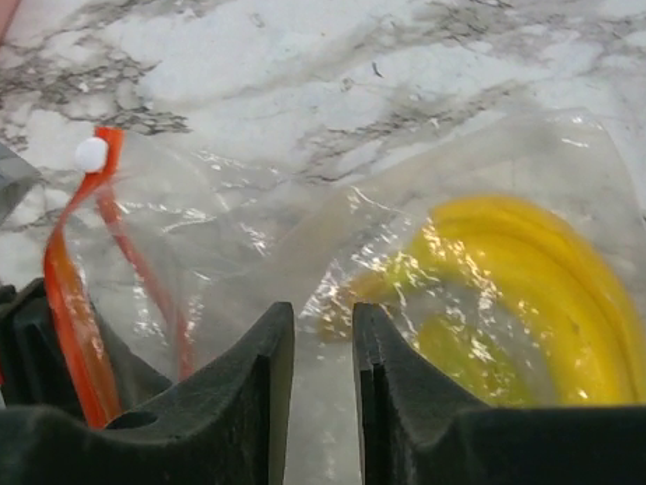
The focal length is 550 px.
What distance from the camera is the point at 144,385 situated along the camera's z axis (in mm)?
220

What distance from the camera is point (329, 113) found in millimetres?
324

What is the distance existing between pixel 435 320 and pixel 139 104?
236mm

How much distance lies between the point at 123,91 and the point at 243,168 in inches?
4.25

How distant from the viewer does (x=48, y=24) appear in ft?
1.315

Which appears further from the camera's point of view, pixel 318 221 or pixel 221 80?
pixel 221 80

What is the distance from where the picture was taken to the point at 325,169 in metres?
0.317

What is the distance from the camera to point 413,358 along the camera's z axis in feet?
0.329

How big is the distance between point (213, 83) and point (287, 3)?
0.069 m

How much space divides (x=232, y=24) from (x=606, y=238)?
0.259m

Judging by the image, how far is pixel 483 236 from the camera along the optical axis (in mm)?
260

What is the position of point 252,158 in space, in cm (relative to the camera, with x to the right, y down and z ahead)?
(-4.2, -5.0, 33.1)

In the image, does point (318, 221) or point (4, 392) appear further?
point (318, 221)

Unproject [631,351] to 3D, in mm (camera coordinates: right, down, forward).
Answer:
(135, 48, 233)

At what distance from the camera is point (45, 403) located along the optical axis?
19.5 centimetres

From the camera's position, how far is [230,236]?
301 mm

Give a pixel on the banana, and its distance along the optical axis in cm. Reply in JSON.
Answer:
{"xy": [555, 291], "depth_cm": 24.2}

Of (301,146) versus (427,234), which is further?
(301,146)
